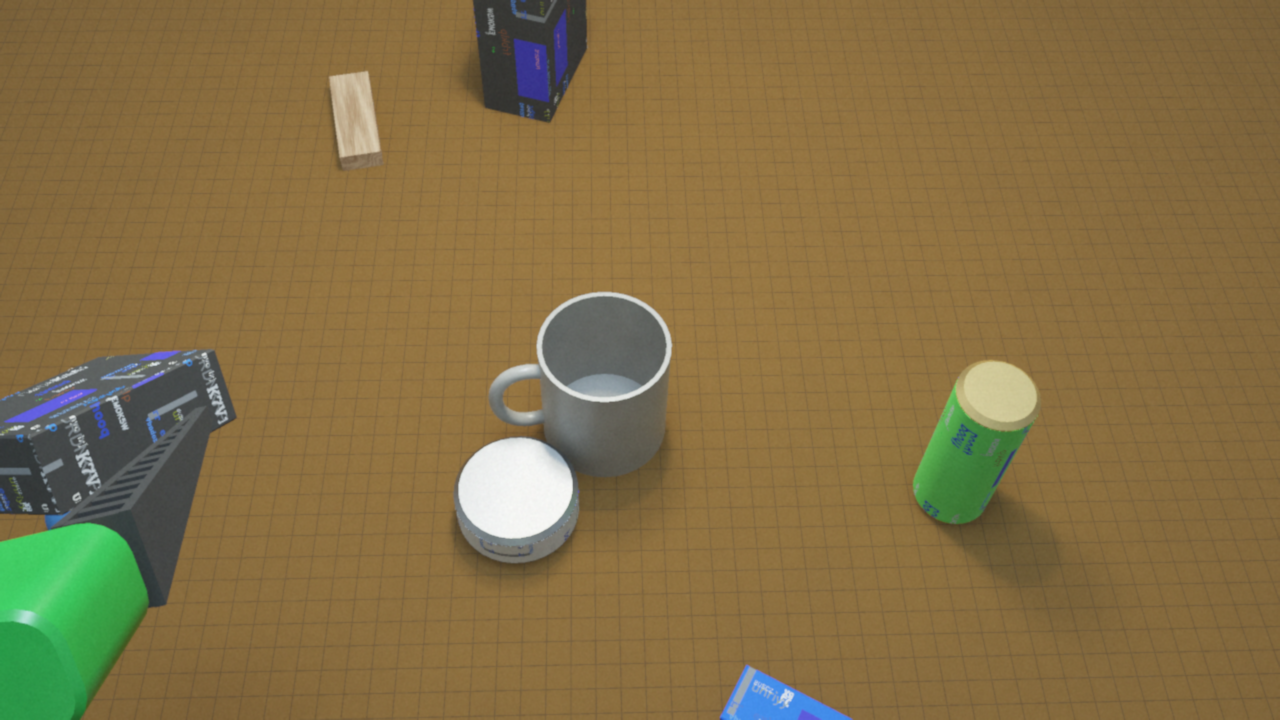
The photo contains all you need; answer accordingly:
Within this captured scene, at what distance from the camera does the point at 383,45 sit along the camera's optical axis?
1099mm

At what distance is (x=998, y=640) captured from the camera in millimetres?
775

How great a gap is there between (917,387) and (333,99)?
0.563 metres

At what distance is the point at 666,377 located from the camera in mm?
786

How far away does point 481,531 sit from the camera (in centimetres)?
77.4

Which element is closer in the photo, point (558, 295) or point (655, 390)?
point (655, 390)

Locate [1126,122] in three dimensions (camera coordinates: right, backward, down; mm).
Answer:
(444, -1062, -217)

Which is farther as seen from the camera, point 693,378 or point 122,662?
point 693,378

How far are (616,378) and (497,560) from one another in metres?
0.171

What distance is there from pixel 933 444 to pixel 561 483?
25.3 cm

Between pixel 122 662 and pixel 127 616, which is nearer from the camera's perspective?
pixel 127 616

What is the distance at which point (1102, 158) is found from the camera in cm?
103.5

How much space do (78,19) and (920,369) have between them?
2.784 feet

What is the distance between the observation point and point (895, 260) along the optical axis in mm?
962

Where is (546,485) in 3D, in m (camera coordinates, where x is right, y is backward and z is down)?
(-0.064, -0.794, 0.086)

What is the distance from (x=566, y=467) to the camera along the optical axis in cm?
80.3

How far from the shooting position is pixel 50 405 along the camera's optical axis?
16.20 inches
